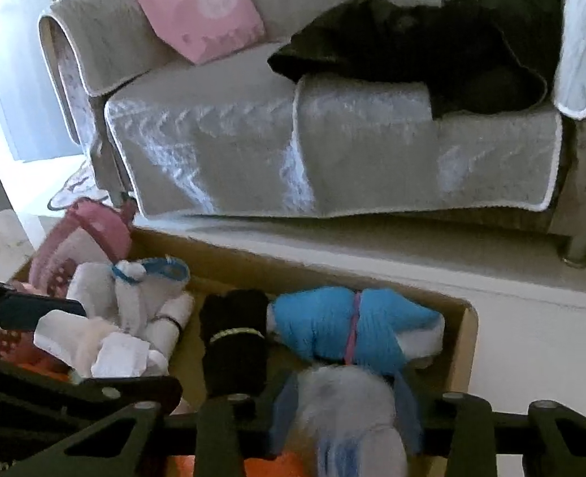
greater camera distance (the spot at pixel (46, 50), the spot at pixel (253, 31))	The spot at pixel (253, 31).
the spot at pixel (253, 31) → the blue roll at (348, 325) length	52 inches.
farther from viewpoint the spot at pixel (522, 97) vs the blue roll at (348, 325)	The spot at pixel (522, 97).
